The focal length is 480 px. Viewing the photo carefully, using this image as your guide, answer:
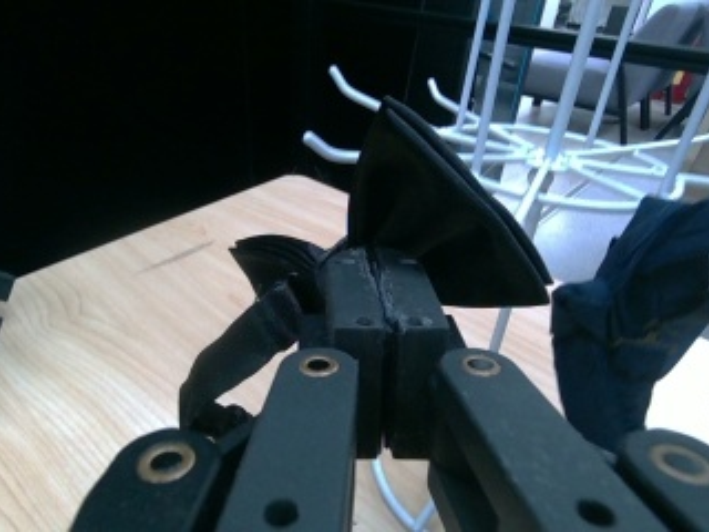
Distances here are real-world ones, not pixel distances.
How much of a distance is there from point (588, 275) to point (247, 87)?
1.31 meters

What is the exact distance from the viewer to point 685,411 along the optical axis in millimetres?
363

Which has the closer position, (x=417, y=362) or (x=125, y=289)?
(x=417, y=362)

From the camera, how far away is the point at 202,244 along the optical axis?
0.51 meters

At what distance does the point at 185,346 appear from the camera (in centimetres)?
38.0

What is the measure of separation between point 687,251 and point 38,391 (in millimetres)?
385

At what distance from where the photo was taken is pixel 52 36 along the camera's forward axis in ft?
2.87

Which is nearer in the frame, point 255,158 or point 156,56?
point 156,56

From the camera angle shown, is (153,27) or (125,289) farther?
(153,27)

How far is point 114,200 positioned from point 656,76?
10.296ft

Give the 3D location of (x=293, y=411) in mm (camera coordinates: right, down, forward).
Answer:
(-8, 19, 62)

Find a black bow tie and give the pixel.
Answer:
(437, 227)

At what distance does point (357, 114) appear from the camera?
4.696 feet

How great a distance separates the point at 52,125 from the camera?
3.039 feet

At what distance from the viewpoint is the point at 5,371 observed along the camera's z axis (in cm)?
34.5

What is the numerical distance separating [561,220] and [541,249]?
11.55 inches

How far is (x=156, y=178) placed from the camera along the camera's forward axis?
1.17 meters

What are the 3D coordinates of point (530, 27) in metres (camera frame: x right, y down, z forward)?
(0.375, -0.509, 1.042)
